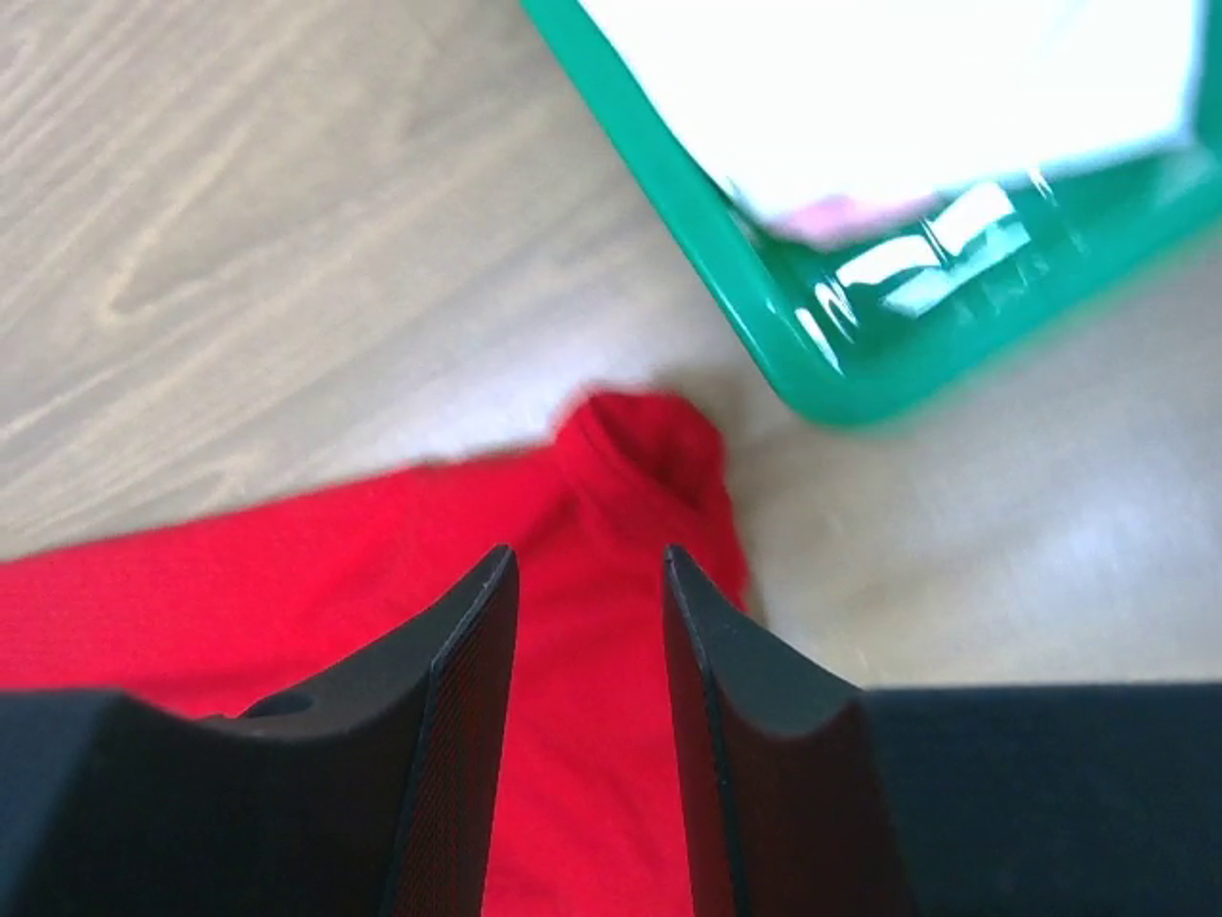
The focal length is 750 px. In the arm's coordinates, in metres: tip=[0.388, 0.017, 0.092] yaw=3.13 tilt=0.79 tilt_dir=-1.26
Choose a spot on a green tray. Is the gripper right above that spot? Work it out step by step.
Green tray: at (860, 329)
Where the gripper would land: (663, 505)
Error right in the image: about 0.050 m
Error up in the image: about 0.048 m
Image right, in the arm's axes = (cos(yaw), sin(yaw)) = (cos(3.13), sin(3.13)) = (-1.000, 0.012)
Image up, in the arm's axes = (-sin(yaw), cos(yaw)) = (-0.012, -1.000)
Move = error right * image right + error up * image up = 0.050 * (-1.000, 0.012) + 0.048 * (-0.012, -1.000) = (-0.051, -0.047) m
Goal = tip + move = (0.388, 0.017) + (-0.051, -0.047) = (0.337, -0.030) m
Distance to move = sqrt((-0.051)^2 + (-0.047)^2) = 0.069 m
Lined up (within 0.02 m)? 0.069 >= 0.02, so no
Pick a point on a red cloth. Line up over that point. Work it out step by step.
Red cloth: at (205, 616)
Where the gripper would land: (663, 505)
Error right in the image: about -0.180 m
Error up in the image: about -0.053 m
Image right, in the arm's axes = (cos(yaw), sin(yaw)) = (cos(3.13), sin(3.13)) = (-1.000, 0.012)
Image up, in the arm's axes = (-sin(yaw), cos(yaw)) = (-0.012, -1.000)
Move = error right * image right + error up * image up = -0.180 * (-1.000, 0.012) + (-0.053) * (-0.012, -1.000) = (0.181, 0.051) m
Goal = tip + move = (0.388, 0.017) + (0.181, 0.051) = (0.569, 0.068) m
Distance to move = sqrt(0.181^2 + 0.051^2) = 0.188 m
Already lined up (within 0.02 m)? 0.188 >= 0.02, so no
